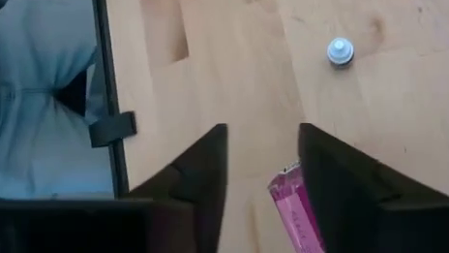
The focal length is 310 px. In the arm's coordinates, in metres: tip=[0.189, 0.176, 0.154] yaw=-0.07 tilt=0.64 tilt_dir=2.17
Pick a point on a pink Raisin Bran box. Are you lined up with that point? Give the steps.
Pink Raisin Bran box: pixel (286, 188)
Going straight down, the gripper lands at: (328, 127)
Gap right in the image ≈ -0.001 m
Gap up in the image ≈ -0.024 m
Image right, in the arm's axes = (cos(yaw), sin(yaw)) = (cos(-0.07), sin(-0.07)) = (0.998, -0.070)
Image up, in the arm's axes = (-sin(yaw), cos(yaw)) = (0.070, 0.998)
Move = gap right * image right + gap up * image up = -0.001 * (0.998, -0.070) + (-0.024) * (0.070, 0.998) = (-0.003, -0.024) m
New position = tip + move = (0.189, 0.176) + (-0.003, -0.024) = (0.186, 0.152) m
Distance to move = sqrt((-0.003)^2 + (-0.024)^2) = 0.024 m
Lined up (within 0.02 m)? 0.024 >= 0.02, so no
